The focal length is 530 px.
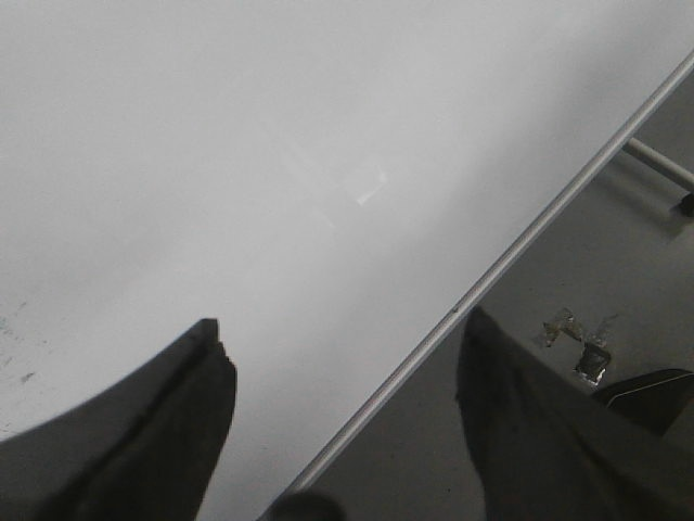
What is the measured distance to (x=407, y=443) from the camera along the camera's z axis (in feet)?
3.568

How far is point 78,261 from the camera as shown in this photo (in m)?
0.275

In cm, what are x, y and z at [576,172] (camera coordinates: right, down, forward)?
(20.2, -5.7, 47.3)

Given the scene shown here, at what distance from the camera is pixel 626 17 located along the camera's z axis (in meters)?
0.433

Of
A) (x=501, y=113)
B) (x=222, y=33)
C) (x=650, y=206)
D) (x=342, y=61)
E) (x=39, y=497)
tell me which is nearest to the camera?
(x=39, y=497)

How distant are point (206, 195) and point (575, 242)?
1064mm

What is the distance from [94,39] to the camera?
248 millimetres

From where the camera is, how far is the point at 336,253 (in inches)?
14.25

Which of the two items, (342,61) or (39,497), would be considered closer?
(39,497)

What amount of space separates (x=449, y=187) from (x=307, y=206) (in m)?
0.119

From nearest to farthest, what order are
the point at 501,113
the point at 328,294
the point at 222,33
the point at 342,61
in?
the point at 222,33 → the point at 342,61 → the point at 328,294 → the point at 501,113

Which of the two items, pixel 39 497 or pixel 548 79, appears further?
pixel 548 79

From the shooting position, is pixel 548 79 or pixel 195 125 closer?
pixel 195 125

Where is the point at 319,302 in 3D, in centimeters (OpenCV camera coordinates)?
(-2.0, 4.6, 36.8)

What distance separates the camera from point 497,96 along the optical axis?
1.278 feet

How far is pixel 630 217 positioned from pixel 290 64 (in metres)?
1.114

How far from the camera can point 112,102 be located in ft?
0.852

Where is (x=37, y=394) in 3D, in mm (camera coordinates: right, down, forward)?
(-165, 84, 285)

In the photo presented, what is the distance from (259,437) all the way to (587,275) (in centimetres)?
97.3

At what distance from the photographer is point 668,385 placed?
3.054 feet

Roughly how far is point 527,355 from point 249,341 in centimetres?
27.3

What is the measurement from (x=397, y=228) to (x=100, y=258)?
19.6 centimetres

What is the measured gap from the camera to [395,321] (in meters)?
0.415
